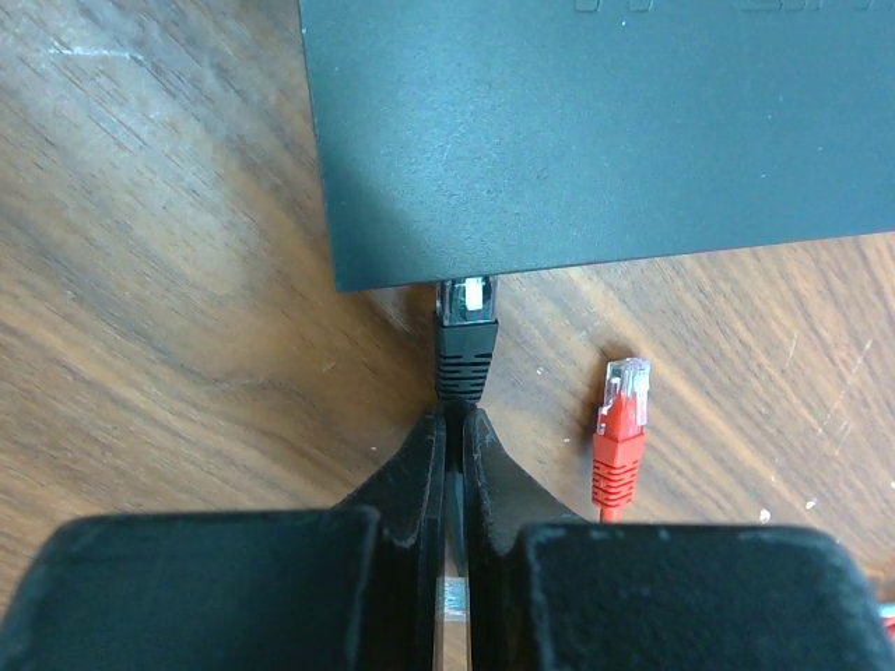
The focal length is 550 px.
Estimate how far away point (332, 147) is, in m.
0.090
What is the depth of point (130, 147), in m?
0.107
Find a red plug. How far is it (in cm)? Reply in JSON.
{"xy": [620, 439], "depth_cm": 15.0}
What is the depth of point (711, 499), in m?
0.192
